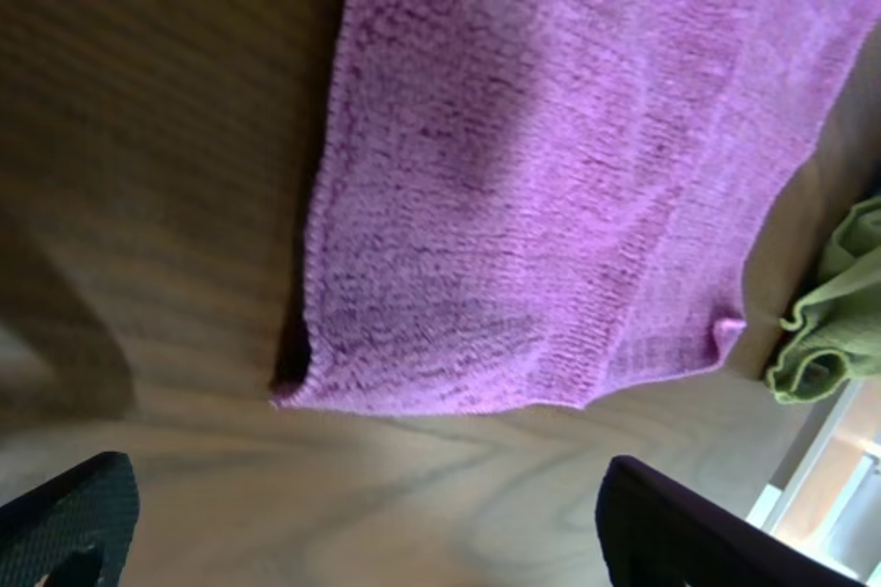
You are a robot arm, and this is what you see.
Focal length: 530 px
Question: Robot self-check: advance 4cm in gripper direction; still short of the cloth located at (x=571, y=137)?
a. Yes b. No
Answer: a

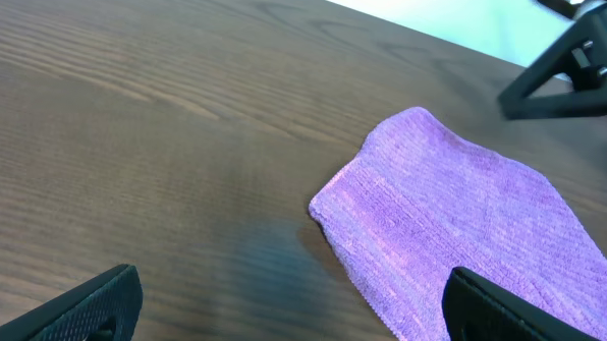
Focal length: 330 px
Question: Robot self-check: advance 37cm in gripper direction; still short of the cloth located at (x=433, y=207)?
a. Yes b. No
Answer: b

